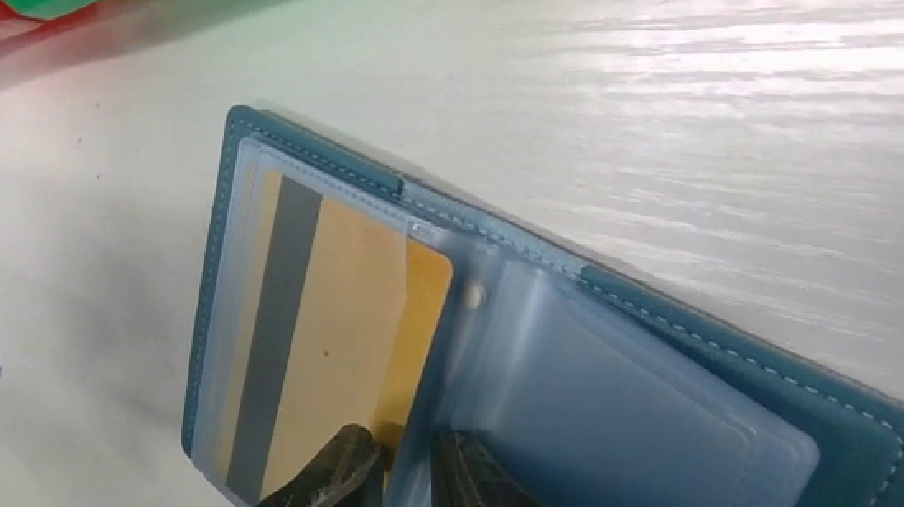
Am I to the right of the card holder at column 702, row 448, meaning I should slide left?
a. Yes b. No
b.
